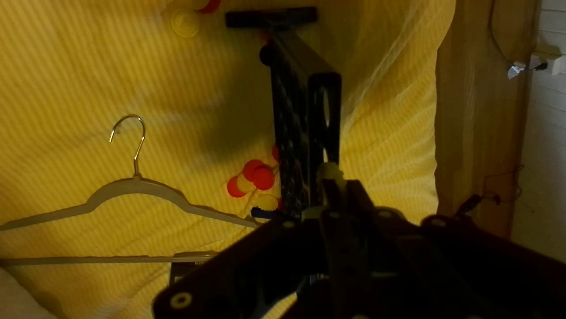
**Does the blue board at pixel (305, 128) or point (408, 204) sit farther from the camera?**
point (408, 204)

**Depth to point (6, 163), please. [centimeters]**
about 36.3 centimeters

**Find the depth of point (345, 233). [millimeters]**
about 112 millimeters

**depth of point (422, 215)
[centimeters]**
about 56.6 centimeters

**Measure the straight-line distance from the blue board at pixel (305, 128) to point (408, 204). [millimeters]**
about 416 millimeters

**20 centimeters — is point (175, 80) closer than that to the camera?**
no

